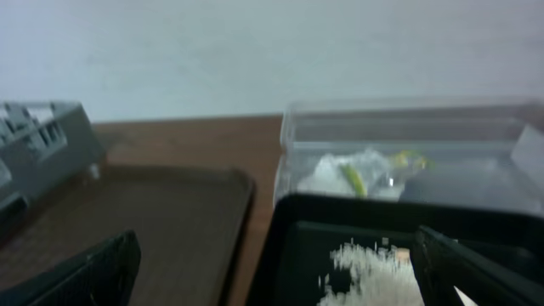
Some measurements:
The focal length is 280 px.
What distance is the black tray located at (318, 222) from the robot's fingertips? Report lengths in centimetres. approx. 23.9 centimetres
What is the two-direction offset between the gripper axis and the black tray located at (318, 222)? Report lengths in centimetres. right: 5.6 centimetres, down: 13.7 centimetres
